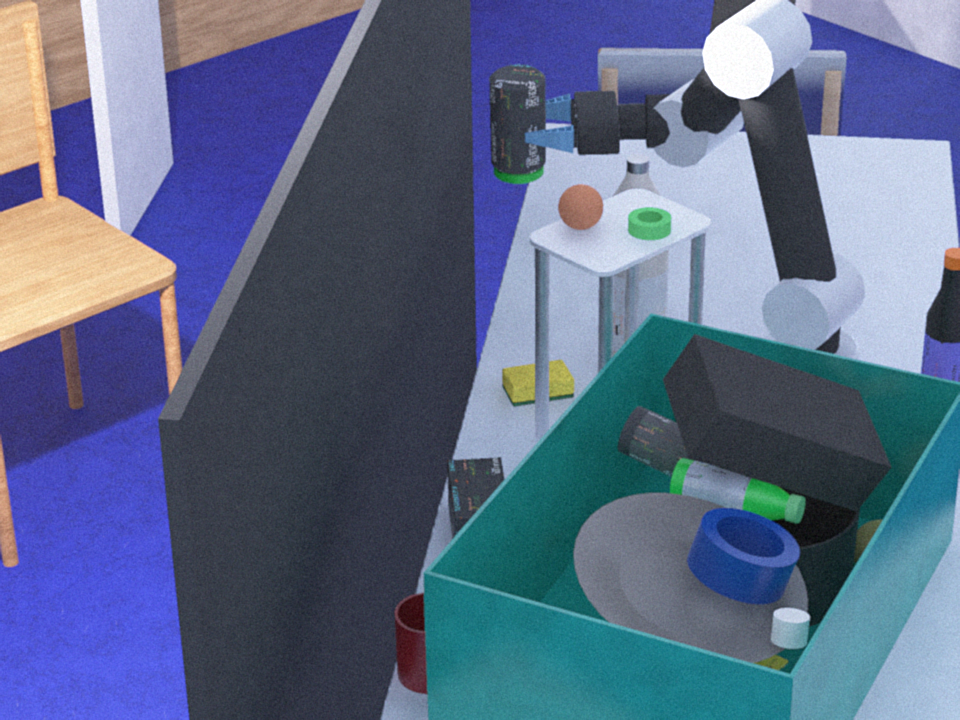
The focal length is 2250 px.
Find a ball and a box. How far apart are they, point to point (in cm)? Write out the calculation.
Ball: at (580, 207), depth: about 276.2 cm
Box: at (775, 423), depth: about 245.9 cm
Offset across the image: about 32.5 cm
Depth offset = 276.2 - 245.9 = 30.3 cm
Straight-line distance = sqrt(offset across the image^2 + depth offset^2) = sqrt(32.5^2 + 30.3^2) = 44.4 cm
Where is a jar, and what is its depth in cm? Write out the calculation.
Pixel: (516, 119)
Opposite edges: (517, 65), (517, 183)
Size in the image = 183 - 65 = 118 px
Real size: about 16.6 cm
Depth = focal length * real size / size in the image = 2250 * 16.6 / 118 = 316.5 cm
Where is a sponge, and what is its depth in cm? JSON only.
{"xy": [525, 383], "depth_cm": 299.5}
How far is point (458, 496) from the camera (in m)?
2.696
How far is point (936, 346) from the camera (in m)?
2.911
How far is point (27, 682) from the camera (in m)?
3.737
